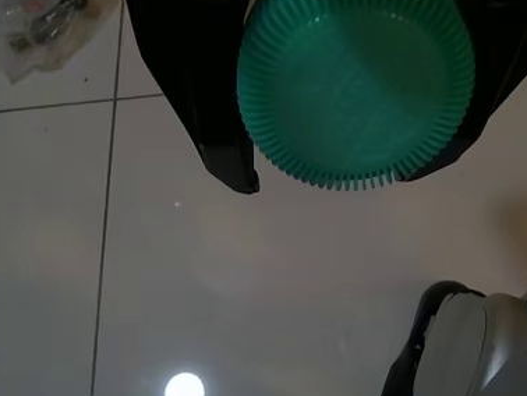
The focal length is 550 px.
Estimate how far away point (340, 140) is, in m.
0.073
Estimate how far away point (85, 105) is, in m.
0.634
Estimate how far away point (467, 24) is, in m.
0.069
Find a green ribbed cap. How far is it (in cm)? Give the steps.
Position in the image: (354, 63)
Edges: (237, 62), (474, 62)
Apparent size = 474 − 237 = 237 px
Real size ≈ 2.8 cm
Distance from the camera = focal length × real size / apparent size = 550 × 2.8 / 237 = 6.5 cm
